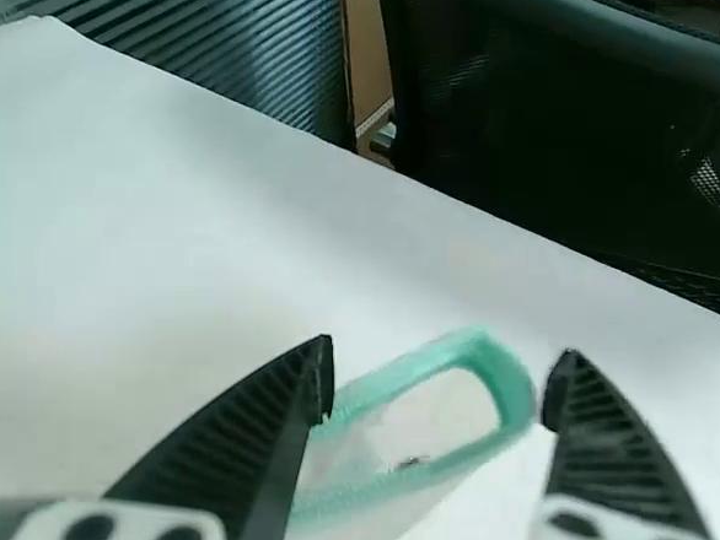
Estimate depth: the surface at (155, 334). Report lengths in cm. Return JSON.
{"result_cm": 36.1}

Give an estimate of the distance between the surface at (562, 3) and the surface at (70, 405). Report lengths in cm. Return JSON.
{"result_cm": 35.8}

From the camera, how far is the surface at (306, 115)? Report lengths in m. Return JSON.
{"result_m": 1.360}

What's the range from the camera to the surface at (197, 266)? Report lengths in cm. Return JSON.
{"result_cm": 39.6}

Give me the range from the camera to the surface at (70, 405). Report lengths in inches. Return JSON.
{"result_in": 12.9}

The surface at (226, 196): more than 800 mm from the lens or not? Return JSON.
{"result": false}

